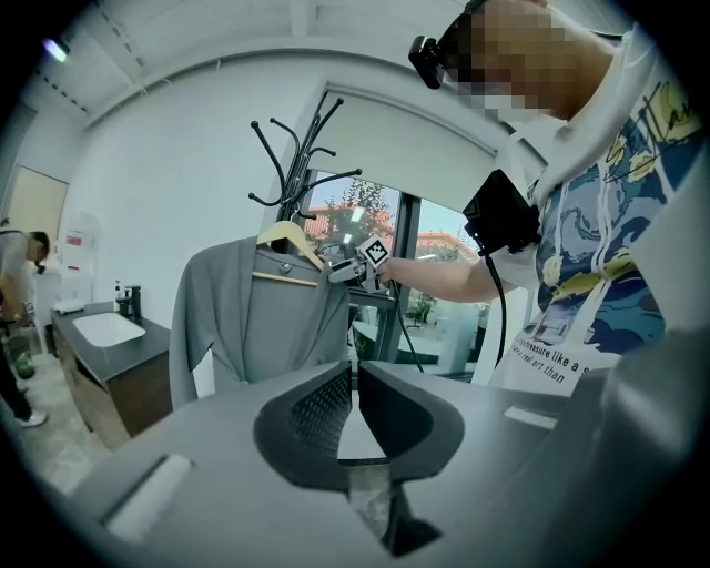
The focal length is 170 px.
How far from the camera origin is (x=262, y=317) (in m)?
0.391

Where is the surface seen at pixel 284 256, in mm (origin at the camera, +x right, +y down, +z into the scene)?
(-185, -67, 414)

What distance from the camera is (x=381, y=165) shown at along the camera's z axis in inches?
34.24

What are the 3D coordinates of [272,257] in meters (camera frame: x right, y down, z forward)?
(-0.211, -0.062, 0.396)

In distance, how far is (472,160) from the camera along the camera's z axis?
38.78 inches

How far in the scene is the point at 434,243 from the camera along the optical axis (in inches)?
41.94

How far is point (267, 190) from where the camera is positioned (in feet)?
2.290

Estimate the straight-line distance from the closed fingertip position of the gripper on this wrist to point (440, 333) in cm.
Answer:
137.2

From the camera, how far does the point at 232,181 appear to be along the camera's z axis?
2.156 feet

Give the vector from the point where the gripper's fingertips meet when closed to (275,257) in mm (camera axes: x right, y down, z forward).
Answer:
(-212, -116, 291)

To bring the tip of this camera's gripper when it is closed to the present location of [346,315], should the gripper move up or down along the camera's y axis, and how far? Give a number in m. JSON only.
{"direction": "down", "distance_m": 0.047}

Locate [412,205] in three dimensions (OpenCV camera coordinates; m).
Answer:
(0.350, -0.479, 0.962)

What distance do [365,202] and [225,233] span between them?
0.799 m

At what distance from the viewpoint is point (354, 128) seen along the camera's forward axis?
82.9 centimetres

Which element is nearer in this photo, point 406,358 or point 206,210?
point 206,210

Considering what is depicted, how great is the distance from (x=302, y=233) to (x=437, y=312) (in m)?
1.167

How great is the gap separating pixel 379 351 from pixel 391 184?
3.376 feet

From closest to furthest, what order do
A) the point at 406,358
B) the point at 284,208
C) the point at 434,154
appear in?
the point at 284,208 → the point at 434,154 → the point at 406,358

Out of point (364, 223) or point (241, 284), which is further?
point (364, 223)

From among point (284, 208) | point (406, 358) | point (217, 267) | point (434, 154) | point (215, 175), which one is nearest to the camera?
point (217, 267)

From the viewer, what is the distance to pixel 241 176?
66.5 cm

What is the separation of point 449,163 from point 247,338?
1.483 metres

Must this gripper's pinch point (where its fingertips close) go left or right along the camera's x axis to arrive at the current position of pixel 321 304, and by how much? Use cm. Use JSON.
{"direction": "left", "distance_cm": 10.3}

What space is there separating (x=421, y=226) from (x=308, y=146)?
0.819 m

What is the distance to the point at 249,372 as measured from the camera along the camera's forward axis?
380mm

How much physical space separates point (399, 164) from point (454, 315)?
118.8 cm
